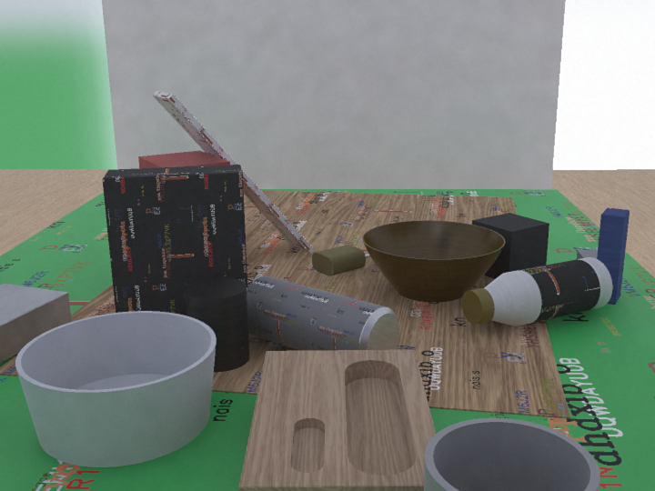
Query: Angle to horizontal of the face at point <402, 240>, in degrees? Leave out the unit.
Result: 59
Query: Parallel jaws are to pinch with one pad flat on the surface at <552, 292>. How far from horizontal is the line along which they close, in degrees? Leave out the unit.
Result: 23
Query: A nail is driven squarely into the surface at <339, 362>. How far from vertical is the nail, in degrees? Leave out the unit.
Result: 0
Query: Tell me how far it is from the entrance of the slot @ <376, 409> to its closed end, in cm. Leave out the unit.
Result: 1.3
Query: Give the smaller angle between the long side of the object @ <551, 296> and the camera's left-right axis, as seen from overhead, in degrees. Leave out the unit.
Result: 26
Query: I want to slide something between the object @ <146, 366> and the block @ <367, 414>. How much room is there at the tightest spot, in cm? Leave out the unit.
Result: 3.3
